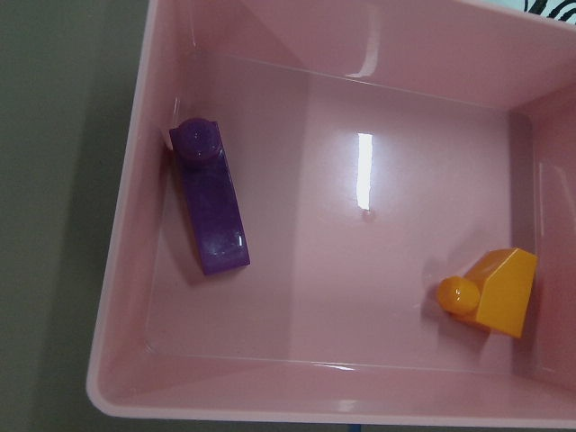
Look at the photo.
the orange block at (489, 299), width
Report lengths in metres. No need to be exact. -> About 0.06 metres, judging by the image.
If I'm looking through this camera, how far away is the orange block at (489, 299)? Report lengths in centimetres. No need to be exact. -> The camera is 30 centimetres from the orange block at (489, 299).
